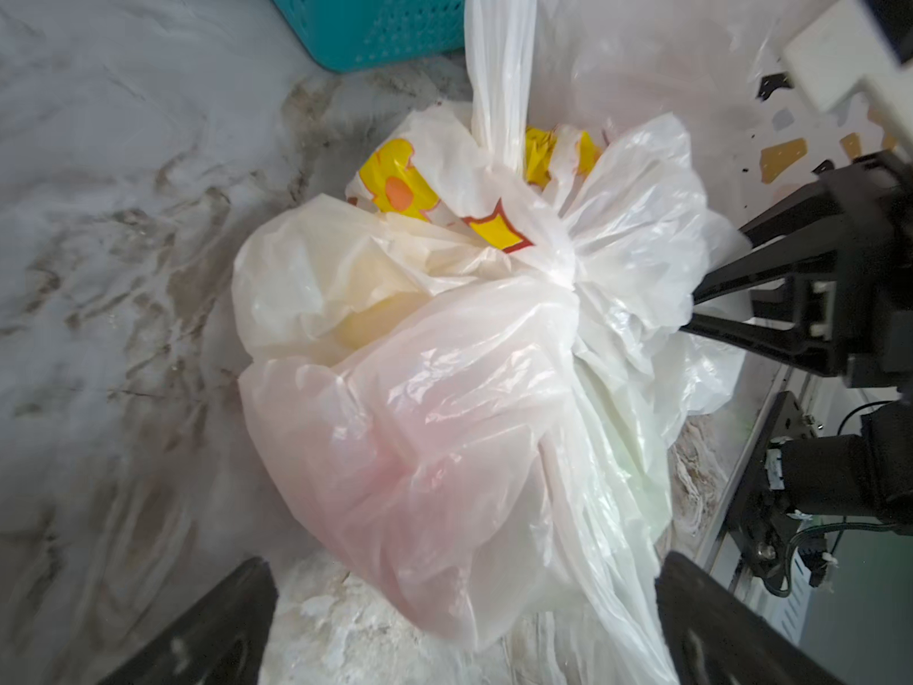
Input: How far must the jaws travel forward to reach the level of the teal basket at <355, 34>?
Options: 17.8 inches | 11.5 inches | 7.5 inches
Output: 7.5 inches
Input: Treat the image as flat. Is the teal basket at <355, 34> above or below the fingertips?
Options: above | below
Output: above
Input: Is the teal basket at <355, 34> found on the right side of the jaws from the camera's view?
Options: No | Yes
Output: No
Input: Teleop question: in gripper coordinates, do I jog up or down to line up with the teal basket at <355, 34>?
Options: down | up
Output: up
